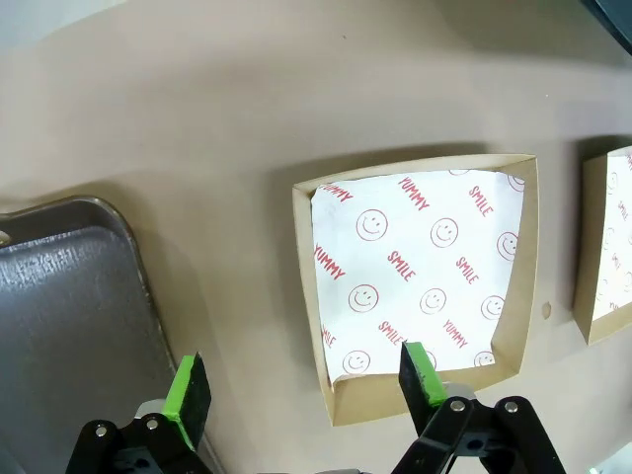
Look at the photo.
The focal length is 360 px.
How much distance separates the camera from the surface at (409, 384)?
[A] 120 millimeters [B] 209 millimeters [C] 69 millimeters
A
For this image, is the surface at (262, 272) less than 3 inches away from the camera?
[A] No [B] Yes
A
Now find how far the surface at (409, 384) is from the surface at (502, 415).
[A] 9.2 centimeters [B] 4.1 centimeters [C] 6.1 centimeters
B
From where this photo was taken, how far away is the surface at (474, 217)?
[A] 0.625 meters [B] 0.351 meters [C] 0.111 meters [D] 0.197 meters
D
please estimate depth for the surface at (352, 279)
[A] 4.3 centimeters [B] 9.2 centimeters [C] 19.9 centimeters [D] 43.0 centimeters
C
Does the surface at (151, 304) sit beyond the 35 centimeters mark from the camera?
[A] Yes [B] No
B
